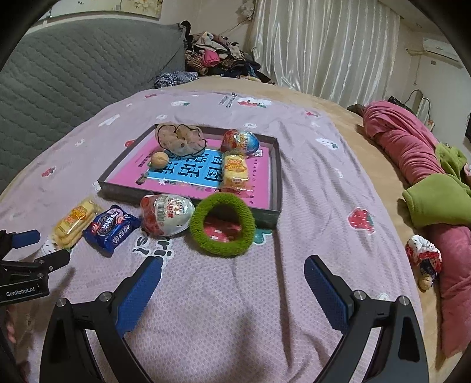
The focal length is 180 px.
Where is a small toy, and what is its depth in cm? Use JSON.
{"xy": [244, 143], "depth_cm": 34.0}
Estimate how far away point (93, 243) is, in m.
0.20
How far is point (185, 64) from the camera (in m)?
1.28
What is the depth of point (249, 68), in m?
1.52
